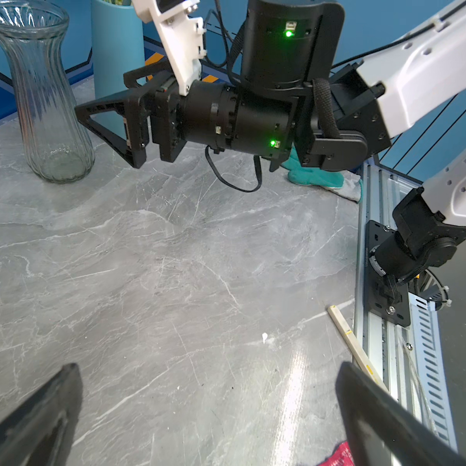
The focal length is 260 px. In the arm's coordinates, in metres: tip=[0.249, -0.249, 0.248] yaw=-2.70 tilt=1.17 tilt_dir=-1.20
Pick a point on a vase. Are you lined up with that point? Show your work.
Vase: pixel (54, 133)
Where the gripper would land if lowered straight down: (167, 435)
Gap right in the image ~ -0.205 m
Gap up in the image ~ 0.332 m
Image right, in the arm's axes = (cos(yaw), sin(yaw)) = (cos(-2.70), sin(-2.70)) = (-0.904, -0.427)
Image up, in the arm's axes = (-sin(yaw), cos(yaw)) = (0.427, -0.904)
Move = gap right * image right + gap up * image up = -0.205 * (-0.904, -0.427) + 0.332 * (0.427, -0.904) = (0.327, -0.213) m
Target = tip + move = (0.249, -0.249) + (0.327, -0.213) = (0.576, -0.462) m
Length of the move = sqrt(0.327**2 + (-0.213)**2) = 0.390 m
Lined up (within 0.02 m)? 0.390 >= 0.02, so no
